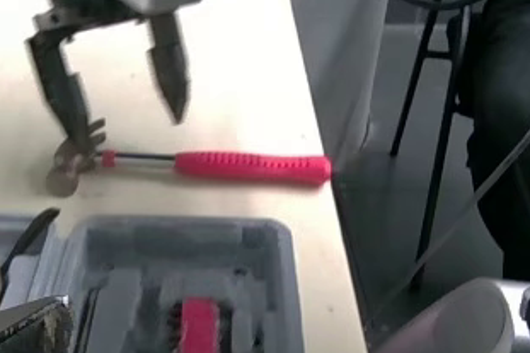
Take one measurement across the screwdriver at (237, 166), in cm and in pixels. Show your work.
Physical size ≈ 14.5 cm
Endpoints: (101, 158), (330, 172)
Size in the image = √((330 - 101)² + (172 - 158)²) = 229 px
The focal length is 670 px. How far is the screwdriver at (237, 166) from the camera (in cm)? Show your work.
Depth = focal length × physical size / size in the image = 670 × 14.5 / 229 = 42.4 cm
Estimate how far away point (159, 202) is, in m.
0.400
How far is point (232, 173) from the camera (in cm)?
42.1
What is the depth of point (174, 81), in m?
0.394
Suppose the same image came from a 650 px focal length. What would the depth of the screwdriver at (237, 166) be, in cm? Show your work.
Depth = focal length × physical size / size in the image = 650 × 14.5 / 229 = 41.2 cm
